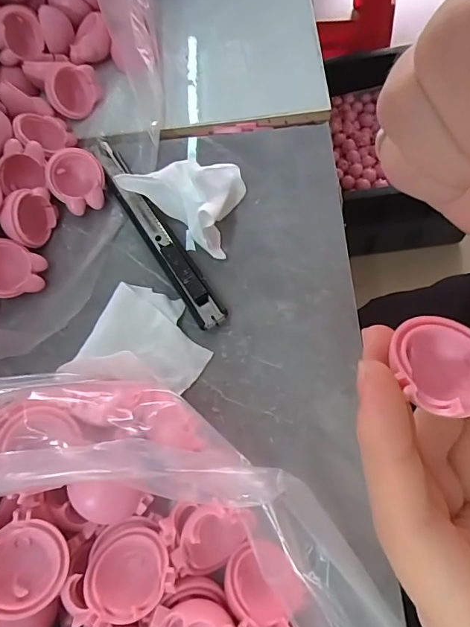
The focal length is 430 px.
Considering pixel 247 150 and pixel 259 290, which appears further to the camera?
pixel 247 150

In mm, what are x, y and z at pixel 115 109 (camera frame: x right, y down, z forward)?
(-74, -126, 266)

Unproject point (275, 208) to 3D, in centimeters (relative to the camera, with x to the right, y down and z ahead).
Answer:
(2.2, -5.7, 23.2)

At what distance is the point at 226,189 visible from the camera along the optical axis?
21.8 cm

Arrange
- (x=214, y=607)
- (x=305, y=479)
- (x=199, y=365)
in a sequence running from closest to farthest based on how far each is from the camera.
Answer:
1. (x=214, y=607)
2. (x=305, y=479)
3. (x=199, y=365)

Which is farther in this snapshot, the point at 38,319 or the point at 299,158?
the point at 299,158

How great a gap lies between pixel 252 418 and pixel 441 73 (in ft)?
0.47

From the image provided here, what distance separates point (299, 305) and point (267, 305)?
16 mm

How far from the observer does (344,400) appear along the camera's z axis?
19.0 centimetres

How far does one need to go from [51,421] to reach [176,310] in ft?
0.26

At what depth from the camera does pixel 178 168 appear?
8.95 inches

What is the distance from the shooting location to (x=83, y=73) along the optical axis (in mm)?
255

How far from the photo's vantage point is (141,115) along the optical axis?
0.854 feet

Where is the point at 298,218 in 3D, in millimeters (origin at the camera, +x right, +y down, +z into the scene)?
(34, -51, 228)

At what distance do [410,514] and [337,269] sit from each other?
131 mm

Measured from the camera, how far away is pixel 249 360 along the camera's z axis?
0.20m

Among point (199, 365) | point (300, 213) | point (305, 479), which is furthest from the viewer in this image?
point (300, 213)

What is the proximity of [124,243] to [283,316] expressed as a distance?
95 millimetres

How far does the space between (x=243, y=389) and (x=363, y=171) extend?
0.88 m

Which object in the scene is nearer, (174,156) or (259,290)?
(259,290)

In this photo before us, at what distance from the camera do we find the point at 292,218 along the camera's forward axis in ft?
0.75

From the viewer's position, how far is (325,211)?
229mm

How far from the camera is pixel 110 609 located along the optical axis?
0.15 meters
